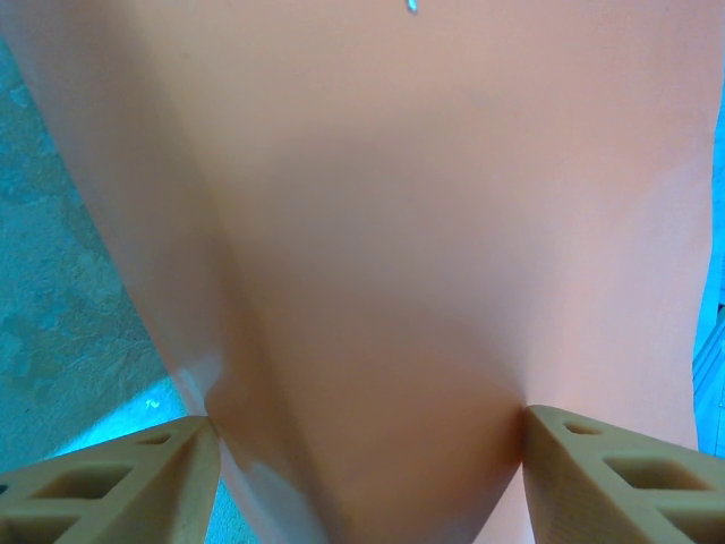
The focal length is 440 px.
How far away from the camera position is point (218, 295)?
0.282ft

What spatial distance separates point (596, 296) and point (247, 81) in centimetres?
12.2

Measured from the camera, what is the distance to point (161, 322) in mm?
96

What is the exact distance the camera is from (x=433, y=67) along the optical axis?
0.333 feet

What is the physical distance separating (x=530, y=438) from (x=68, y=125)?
10.7cm

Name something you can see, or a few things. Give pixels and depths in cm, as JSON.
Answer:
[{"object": "paper", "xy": [397, 227], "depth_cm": 9.7}]

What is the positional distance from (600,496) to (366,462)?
0.156 feet

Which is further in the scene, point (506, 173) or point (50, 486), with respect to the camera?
point (506, 173)

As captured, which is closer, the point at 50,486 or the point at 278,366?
the point at 50,486

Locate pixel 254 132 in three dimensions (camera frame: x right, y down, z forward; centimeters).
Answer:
(-2.0, -2.6, 8.3)

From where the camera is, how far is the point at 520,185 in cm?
11.9

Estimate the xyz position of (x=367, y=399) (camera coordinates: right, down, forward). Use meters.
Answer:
(0.002, 0.028, 0.095)

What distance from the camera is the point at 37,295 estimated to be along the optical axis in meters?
0.086

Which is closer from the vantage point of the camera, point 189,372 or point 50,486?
point 50,486

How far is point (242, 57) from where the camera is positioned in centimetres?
8.2

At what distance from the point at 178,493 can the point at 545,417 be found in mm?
68

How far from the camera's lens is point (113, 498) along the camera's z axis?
61 mm

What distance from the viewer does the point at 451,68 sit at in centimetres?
10.4
